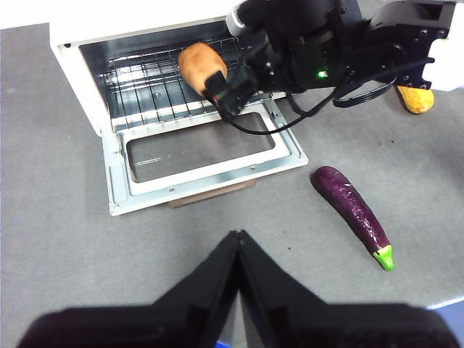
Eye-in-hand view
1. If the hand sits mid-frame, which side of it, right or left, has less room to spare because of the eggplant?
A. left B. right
B
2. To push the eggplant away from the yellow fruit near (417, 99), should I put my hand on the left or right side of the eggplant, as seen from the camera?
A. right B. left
A
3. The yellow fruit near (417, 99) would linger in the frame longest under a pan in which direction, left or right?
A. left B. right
B
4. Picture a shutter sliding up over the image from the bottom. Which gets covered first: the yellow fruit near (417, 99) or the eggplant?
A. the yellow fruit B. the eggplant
B
